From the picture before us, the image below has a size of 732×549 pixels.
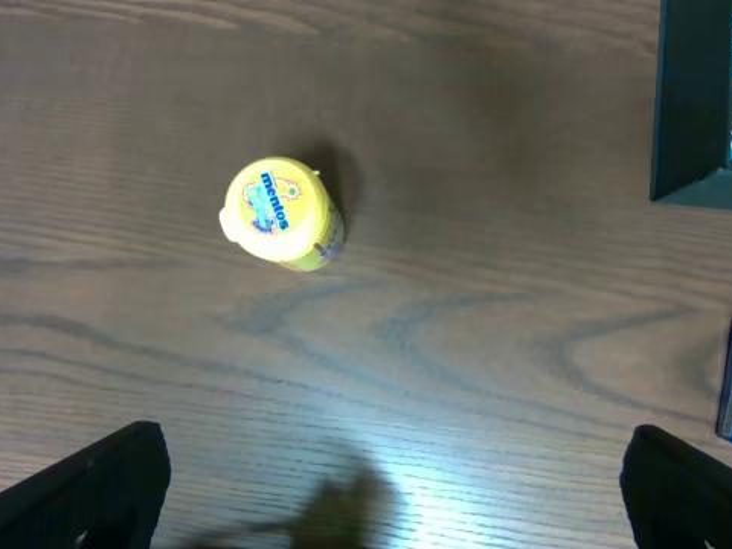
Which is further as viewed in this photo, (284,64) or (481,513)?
(284,64)

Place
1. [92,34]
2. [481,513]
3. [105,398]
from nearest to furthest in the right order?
[481,513] → [105,398] → [92,34]

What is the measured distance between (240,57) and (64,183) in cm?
16.0

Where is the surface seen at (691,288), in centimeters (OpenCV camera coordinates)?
(22.6, 1.0, 33.0)

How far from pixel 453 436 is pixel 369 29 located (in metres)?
0.300

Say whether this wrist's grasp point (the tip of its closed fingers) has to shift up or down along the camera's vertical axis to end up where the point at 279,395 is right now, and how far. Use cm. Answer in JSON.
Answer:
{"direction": "down", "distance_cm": 5.0}

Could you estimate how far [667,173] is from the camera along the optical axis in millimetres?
322

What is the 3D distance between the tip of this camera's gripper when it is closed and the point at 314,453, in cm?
26.5

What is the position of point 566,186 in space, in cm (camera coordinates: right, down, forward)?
(14.2, -6.2, 34.4)

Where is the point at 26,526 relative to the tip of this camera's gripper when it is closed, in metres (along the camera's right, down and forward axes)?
(-0.047, -0.002, -0.031)

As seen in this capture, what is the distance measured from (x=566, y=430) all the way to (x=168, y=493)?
27.7 centimetres

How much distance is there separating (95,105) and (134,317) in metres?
0.163

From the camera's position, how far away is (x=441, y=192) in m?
0.351

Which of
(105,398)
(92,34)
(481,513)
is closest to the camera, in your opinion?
(481,513)

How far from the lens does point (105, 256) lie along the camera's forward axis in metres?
0.368

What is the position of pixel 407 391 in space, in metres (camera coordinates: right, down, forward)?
(0.029, 0.080, 0.340)

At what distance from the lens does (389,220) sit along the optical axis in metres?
0.353

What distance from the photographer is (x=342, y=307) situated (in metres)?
0.350

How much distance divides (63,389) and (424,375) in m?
0.257

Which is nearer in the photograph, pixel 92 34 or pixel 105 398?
pixel 105 398

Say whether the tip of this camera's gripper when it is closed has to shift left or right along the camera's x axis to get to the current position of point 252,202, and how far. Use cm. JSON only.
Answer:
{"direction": "left", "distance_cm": 6.4}

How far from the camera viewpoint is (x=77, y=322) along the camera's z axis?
36.5cm

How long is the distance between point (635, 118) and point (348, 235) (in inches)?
8.76

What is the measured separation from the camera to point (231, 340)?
0.354m

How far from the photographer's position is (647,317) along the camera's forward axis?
0.330 meters

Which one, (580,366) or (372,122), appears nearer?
(580,366)

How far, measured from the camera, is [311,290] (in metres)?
0.353
